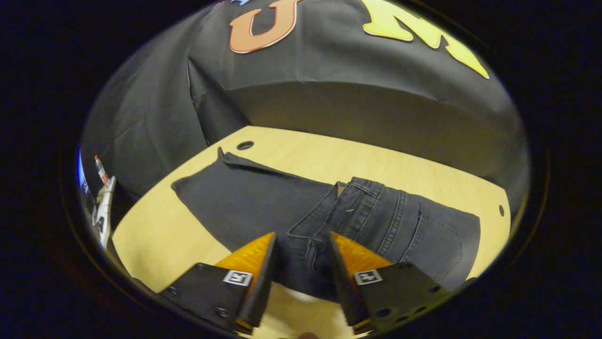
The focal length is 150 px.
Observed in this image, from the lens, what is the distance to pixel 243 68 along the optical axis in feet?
1.07

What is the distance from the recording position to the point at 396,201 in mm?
198

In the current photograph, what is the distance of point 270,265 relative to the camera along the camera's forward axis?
3.70 inches

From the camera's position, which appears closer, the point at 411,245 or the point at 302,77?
the point at 411,245

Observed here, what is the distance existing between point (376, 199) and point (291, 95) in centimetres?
35.0

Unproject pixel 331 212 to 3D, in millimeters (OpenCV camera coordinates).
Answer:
(41, 61, 199)

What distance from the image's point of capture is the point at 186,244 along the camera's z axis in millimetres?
168

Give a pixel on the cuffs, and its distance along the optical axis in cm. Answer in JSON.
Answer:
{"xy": [221, 157], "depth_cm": 35.1}

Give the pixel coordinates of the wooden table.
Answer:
(155, 235)

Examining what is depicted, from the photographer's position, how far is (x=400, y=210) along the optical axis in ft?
0.60

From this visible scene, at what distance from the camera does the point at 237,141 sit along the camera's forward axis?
0.46m

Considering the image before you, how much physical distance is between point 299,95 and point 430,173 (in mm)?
404

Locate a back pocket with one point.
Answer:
[437, 240]

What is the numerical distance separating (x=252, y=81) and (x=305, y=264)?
498mm

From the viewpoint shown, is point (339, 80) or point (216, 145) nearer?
point (339, 80)

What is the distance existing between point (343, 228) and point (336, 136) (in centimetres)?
31.4

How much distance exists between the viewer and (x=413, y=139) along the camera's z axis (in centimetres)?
29.4

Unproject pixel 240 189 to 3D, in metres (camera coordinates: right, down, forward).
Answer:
(-0.114, 0.035, 0.262)

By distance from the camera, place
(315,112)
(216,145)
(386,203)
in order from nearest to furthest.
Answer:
(386,203) < (315,112) < (216,145)

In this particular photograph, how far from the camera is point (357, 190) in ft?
0.73
